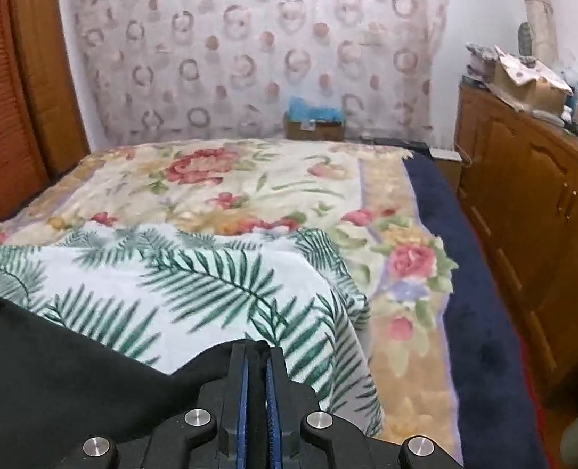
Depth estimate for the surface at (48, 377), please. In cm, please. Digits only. 12.9
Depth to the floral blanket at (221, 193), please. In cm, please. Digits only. 93.8
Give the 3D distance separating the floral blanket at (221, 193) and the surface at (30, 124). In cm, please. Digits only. 94.4
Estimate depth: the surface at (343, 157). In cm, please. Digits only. 114.3
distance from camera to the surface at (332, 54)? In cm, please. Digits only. 164.1
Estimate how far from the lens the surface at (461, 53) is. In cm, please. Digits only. 151.4
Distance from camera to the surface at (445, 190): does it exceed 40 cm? Yes
